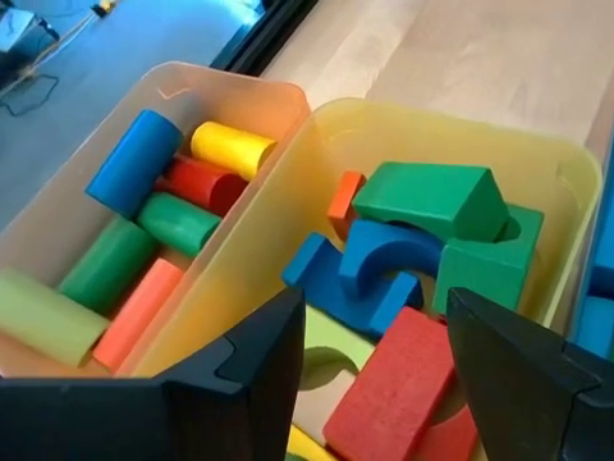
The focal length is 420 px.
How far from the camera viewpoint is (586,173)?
147 mm

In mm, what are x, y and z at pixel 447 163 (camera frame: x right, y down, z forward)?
(65, -31, 188)

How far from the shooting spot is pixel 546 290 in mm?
153

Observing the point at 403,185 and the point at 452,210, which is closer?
the point at 452,210

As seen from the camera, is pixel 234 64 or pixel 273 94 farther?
pixel 234 64

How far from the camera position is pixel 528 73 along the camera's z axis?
25.6 centimetres

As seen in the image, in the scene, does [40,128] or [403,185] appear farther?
[40,128]

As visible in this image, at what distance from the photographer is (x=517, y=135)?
16.2 centimetres

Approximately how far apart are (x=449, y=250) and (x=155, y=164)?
18.4cm

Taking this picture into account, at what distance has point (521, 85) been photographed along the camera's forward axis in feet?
0.831

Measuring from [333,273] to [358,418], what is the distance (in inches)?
2.85

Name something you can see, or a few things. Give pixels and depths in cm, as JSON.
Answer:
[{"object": "yellow tray", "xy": [427, 122], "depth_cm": 18.2}, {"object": "orange tray", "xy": [191, 90], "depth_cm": 27.4}]

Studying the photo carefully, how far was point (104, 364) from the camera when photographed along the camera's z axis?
0.214 metres

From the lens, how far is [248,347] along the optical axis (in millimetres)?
72

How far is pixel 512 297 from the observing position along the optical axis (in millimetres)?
144

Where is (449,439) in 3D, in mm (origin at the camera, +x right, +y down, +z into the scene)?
(51, 74, 143)

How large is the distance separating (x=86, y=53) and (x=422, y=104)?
2689 mm

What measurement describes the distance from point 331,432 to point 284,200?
0.341 feet
